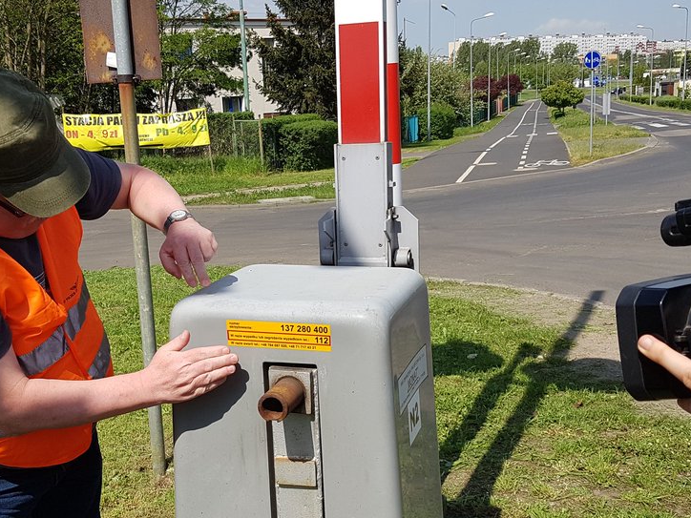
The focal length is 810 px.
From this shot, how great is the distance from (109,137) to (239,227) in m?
7.86

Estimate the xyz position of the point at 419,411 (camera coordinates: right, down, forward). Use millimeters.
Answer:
(170, 354, 1877)

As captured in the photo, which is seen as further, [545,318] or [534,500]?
[545,318]

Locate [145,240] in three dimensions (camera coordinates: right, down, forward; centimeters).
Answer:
(-88, -8, 352)

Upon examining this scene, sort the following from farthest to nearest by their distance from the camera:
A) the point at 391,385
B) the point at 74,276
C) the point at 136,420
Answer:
1. the point at 136,420
2. the point at 74,276
3. the point at 391,385

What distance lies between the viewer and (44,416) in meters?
1.70

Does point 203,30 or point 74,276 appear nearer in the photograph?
point 74,276

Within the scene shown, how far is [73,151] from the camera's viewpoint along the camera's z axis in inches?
73.2

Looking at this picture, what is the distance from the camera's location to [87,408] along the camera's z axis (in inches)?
67.5

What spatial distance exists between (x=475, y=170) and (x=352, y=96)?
1951 centimetres

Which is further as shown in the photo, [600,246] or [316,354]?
[600,246]

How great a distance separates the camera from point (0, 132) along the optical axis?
5.16 feet

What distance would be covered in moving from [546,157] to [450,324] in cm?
1942

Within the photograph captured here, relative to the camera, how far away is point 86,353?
2002 millimetres

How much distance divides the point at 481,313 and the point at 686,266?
109 inches

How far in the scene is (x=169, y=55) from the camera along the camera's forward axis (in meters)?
27.9

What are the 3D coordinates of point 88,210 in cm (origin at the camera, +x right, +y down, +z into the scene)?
(-71, -13, 219)

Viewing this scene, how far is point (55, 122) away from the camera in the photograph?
5.56 feet

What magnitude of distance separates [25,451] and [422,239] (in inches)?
357

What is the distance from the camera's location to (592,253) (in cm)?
909

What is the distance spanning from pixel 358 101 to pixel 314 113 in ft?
82.6

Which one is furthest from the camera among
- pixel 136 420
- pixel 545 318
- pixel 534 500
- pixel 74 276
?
pixel 545 318

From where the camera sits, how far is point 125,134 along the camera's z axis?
336 cm
